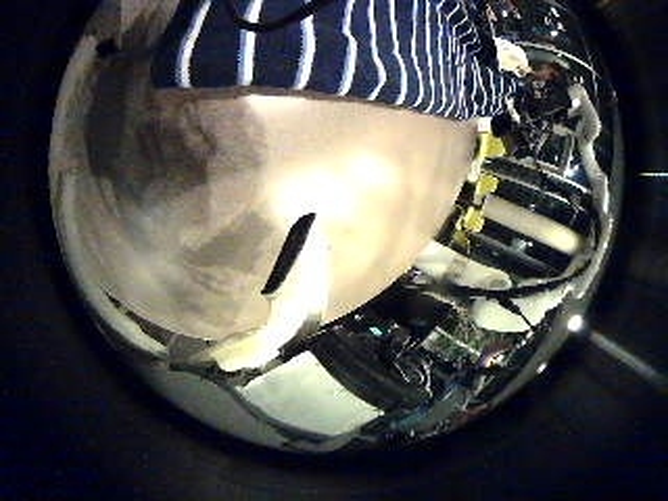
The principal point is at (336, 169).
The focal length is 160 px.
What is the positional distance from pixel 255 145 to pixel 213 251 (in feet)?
0.24

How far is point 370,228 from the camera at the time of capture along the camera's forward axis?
15.4cm

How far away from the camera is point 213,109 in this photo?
6.2 cm

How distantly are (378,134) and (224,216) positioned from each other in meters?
0.12

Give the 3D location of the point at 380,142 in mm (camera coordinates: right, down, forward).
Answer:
(38, -22, 131)

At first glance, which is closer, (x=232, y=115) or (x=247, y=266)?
(x=232, y=115)

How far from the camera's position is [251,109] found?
2.87 inches

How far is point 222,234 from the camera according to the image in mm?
77

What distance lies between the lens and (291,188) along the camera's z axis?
0.10 m

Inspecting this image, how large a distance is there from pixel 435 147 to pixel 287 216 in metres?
0.20

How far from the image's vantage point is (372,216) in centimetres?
15.0

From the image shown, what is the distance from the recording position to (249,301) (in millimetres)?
96

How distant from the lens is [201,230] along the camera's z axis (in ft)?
0.23

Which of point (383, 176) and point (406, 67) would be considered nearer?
point (406, 67)

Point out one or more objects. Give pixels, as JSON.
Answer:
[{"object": "garment", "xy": [345, 46]}]

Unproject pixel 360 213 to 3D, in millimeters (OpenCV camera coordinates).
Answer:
(21, 40, 139)

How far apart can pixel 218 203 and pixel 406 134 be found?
164 mm

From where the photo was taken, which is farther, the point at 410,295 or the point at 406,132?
the point at 410,295
